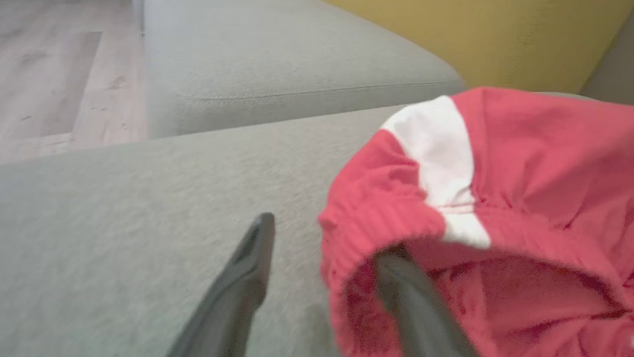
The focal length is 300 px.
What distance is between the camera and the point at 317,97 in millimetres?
448

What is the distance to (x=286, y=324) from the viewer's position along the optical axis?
11.3 centimetres

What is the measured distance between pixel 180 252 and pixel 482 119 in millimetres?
147

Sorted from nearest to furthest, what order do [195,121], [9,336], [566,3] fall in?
[9,336] < [195,121] < [566,3]

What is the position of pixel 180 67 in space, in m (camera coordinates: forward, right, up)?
(0.433, -0.197, 0.160)

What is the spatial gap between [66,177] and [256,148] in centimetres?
11.6

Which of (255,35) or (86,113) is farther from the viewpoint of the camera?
(86,113)

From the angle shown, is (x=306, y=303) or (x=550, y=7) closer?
(x=306, y=303)

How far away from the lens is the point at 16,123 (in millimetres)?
895

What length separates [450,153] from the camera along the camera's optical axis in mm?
114

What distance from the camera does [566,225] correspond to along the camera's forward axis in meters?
0.123

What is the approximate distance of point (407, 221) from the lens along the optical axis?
0.283ft

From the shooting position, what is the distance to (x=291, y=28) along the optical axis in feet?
1.860

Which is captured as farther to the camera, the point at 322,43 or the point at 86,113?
the point at 86,113

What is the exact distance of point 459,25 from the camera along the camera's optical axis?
2.049 feet

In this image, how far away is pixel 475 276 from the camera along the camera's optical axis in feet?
0.343

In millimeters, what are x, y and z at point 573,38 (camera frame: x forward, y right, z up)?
(540, 478, 261)

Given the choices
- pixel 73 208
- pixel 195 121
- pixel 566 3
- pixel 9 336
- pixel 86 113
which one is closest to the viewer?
pixel 9 336

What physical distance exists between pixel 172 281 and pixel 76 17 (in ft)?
8.341

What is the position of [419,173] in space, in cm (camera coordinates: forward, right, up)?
(11.1, 3.9, 0.2)

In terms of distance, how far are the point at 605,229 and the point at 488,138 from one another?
0.068 meters

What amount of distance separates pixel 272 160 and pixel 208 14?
55.5 cm

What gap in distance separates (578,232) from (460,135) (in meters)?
0.070
